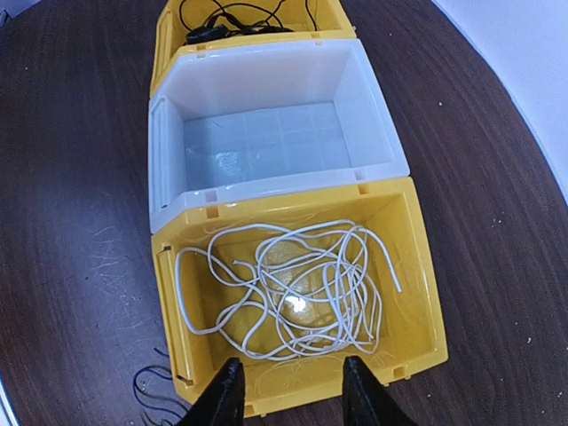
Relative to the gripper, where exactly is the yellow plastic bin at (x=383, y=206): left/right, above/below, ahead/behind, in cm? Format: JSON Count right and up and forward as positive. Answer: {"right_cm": 6.1, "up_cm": 1.2, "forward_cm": 11.6}
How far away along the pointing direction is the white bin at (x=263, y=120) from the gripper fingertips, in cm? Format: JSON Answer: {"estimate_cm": 21.7}
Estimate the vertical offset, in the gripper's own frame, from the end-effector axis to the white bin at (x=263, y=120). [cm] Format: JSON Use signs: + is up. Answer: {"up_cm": 5.6}
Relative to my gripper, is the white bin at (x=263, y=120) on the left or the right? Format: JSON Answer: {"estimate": "left"}
